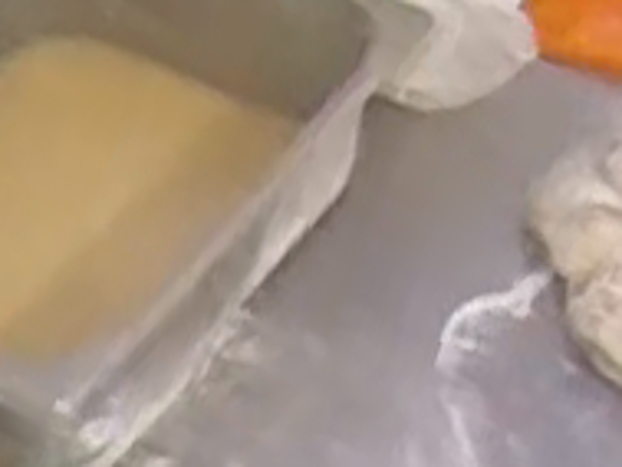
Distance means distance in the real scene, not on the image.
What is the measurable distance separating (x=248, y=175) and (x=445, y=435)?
0.221 m

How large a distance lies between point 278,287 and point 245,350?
40mm

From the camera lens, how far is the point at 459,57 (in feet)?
3.532

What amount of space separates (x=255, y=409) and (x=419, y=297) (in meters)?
0.117

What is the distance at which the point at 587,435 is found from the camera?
94.4 centimetres

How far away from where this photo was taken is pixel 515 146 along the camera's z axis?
1.065m

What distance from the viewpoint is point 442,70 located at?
1087 millimetres

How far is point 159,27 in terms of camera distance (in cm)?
113.6

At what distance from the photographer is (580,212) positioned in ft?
3.383

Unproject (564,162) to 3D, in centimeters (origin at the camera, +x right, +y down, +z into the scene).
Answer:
(13.4, -3.8, 104.8)

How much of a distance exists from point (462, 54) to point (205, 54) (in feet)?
0.507

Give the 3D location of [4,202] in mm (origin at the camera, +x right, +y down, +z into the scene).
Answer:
(-160, -17, 1065)

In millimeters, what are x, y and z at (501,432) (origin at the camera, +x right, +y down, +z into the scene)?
(91, 95, 947)

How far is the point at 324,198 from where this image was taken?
3.407ft

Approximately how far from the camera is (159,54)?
3.785 feet

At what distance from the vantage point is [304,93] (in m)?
1.133

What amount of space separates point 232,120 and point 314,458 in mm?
240
